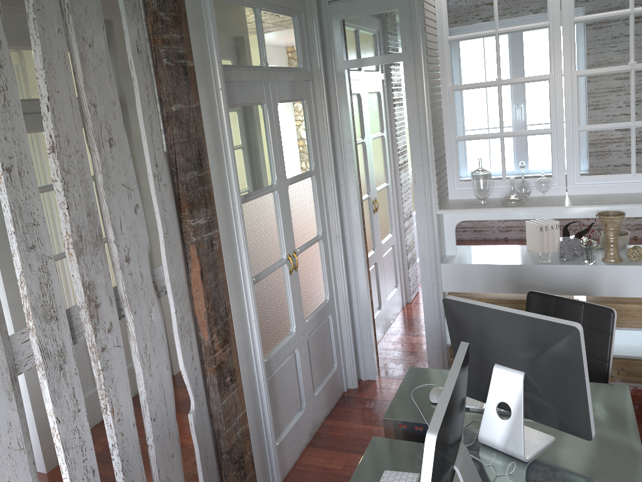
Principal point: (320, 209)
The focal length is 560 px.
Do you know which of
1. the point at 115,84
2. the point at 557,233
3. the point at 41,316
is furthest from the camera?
the point at 557,233

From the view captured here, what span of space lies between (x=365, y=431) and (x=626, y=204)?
197 cm

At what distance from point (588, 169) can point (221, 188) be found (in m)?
2.31

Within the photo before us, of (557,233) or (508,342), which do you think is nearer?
(508,342)

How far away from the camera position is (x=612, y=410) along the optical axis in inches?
79.0

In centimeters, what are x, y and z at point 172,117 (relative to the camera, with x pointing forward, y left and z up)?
(216, 58, 36)

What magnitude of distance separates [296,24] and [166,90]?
1391 millimetres

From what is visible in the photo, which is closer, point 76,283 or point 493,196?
point 76,283

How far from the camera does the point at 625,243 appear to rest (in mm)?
3347

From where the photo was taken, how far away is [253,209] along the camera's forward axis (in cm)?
279

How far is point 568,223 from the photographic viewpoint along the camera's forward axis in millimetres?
3475

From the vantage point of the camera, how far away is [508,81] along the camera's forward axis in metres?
3.46

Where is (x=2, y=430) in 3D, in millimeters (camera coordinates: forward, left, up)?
(1507, 866, -598)

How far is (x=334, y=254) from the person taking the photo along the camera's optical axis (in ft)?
12.0

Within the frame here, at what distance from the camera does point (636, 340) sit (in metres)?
3.39

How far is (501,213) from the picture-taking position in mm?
3507

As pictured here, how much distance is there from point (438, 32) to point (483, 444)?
2.55 m

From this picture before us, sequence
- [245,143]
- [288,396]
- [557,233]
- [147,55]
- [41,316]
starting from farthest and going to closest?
[557,233]
[288,396]
[245,143]
[147,55]
[41,316]

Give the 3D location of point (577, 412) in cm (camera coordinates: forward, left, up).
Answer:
(173, -80, -63)

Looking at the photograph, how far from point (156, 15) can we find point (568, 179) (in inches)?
103

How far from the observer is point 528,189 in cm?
341

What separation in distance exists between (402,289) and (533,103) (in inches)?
89.5

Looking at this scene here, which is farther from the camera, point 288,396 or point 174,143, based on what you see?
point 288,396
